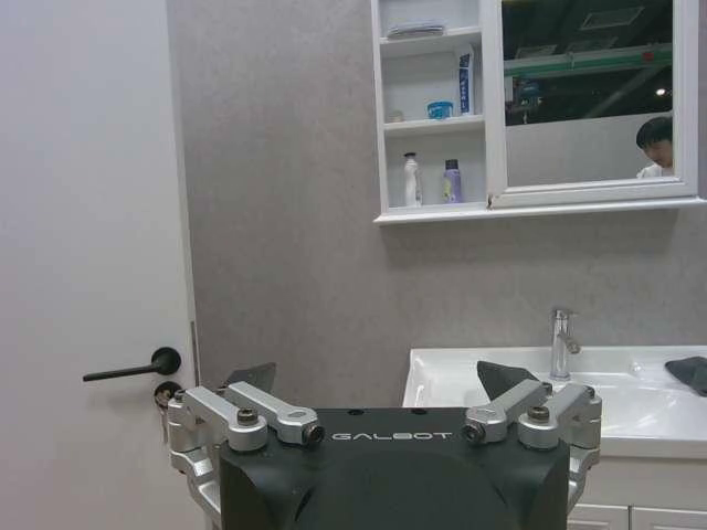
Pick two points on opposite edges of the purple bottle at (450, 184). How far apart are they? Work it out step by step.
Actual size: about 2.6 cm
Edges: (448, 159), (453, 202)
Size in the image = sqrt((453 - 448)^2 + (202 - 159)^2) = 43 px
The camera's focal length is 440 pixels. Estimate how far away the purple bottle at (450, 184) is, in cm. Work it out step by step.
Distance from the camera = focal length * actual size / size in the image = 440 * 2.6 / 43 = 26.6 cm
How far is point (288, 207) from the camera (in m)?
0.287
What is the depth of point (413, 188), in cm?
26.7
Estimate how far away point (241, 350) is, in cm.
29.6
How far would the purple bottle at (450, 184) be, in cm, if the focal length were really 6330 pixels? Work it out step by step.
Distance from the camera = focal length * actual size / size in the image = 6330 * 2.6 / 43 = 382.7 cm
